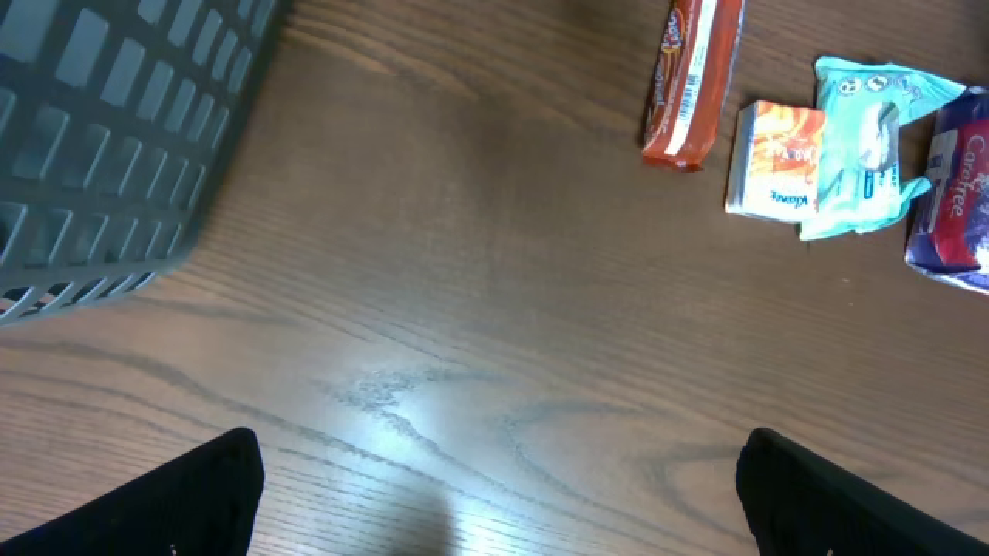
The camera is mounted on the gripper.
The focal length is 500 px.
How far left or right of the fingertips is the purple pack? Roughly is fine. right 294 mm
how far do the fingers have to go forward to get to the purple pack
Roughly is fine. ~233 mm
